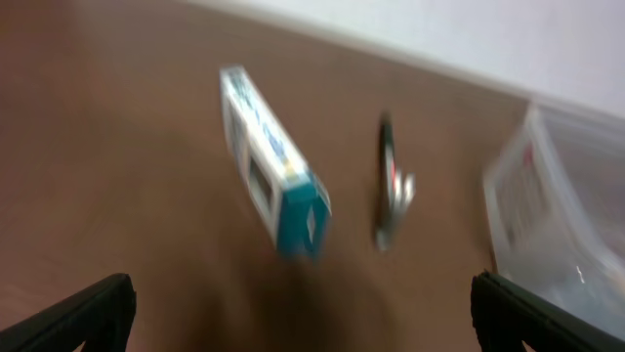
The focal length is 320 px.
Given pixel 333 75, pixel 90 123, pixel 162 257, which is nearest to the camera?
pixel 162 257

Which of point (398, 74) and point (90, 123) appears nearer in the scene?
point (90, 123)

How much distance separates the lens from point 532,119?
11.11 inches

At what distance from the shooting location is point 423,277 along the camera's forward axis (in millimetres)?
261

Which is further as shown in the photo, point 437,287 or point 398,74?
point 398,74

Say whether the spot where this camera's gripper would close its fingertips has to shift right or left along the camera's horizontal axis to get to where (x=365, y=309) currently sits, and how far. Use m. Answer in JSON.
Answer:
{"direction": "right", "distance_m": 0.039}

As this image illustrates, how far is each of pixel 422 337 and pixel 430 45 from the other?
485 millimetres

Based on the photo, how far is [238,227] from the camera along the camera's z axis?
257 mm

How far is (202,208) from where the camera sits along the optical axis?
26.1cm

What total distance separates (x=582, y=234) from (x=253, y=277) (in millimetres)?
216

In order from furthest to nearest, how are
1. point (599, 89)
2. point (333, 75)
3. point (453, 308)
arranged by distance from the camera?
point (599, 89), point (333, 75), point (453, 308)

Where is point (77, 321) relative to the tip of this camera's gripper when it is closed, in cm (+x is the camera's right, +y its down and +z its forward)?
(-5.1, -0.2, -2.7)

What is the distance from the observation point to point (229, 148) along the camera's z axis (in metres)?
0.316

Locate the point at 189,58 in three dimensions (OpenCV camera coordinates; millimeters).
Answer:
(-163, -154, 412)

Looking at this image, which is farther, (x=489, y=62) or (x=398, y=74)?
(x=489, y=62)

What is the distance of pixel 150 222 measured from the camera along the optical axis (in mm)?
243

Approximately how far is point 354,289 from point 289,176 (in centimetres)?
10.6

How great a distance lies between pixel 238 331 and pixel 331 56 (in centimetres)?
42.5

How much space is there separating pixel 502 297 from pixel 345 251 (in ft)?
0.622

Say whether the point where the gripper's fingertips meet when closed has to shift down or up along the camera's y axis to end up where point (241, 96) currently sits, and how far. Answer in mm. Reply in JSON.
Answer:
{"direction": "up", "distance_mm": 96}

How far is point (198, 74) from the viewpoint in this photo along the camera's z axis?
0.392 meters

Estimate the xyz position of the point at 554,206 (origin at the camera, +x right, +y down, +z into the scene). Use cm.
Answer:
(16.9, 2.1, 22.1)

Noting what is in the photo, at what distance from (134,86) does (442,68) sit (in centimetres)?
48.7

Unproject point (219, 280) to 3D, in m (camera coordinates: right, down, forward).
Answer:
(-0.068, 0.073, 0.224)

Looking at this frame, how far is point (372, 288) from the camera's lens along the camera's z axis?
24.5 centimetres

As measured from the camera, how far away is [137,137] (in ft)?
0.980

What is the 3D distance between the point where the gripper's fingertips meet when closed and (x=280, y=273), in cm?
14.9
